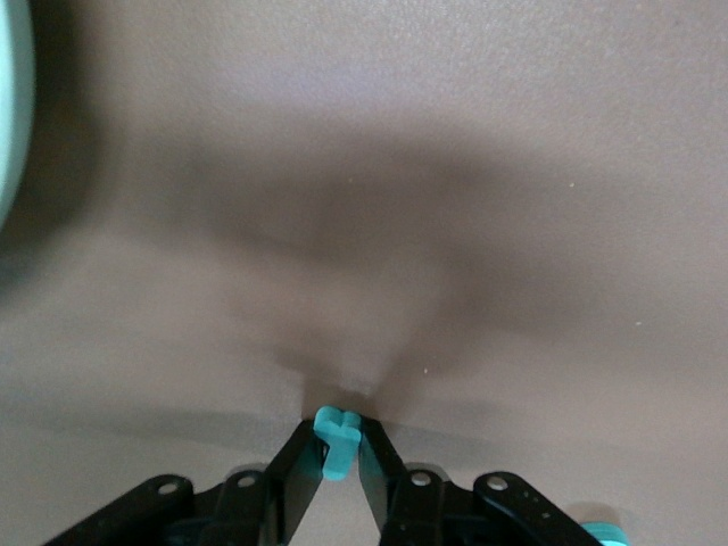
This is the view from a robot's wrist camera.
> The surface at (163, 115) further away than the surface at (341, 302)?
no
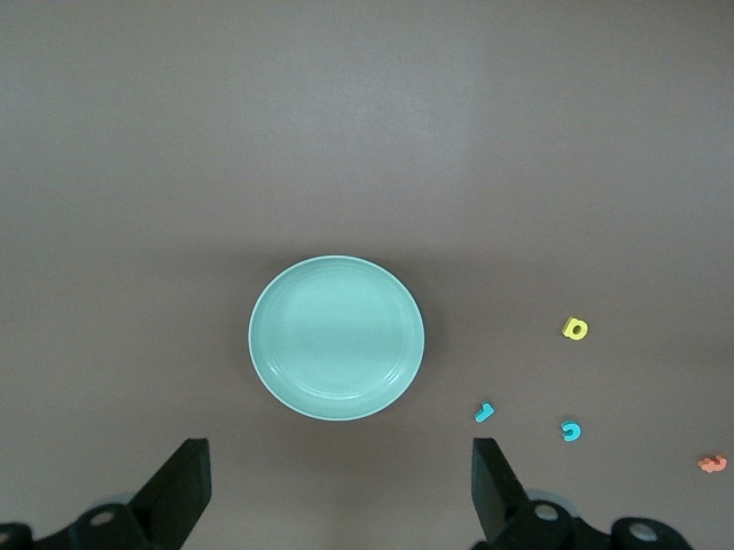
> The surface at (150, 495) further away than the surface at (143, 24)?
no
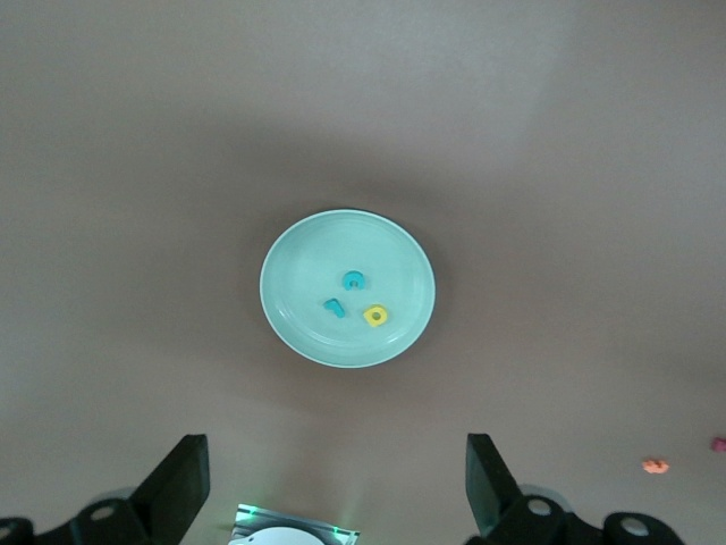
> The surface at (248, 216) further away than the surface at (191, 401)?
no
